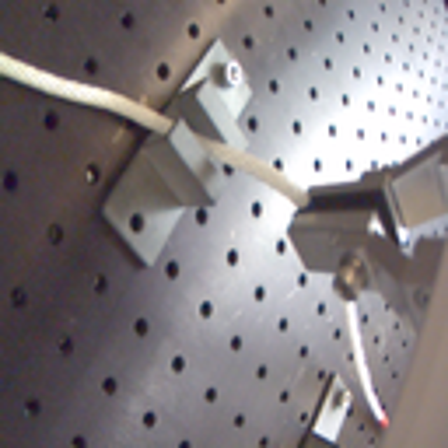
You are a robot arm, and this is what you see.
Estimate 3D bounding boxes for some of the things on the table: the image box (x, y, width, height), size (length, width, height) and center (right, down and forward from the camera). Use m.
small metal bracket: [102, 42, 150, 224]; [0.087, 0.030, 0.029]; [-0.012, -0.027, 0.157] m

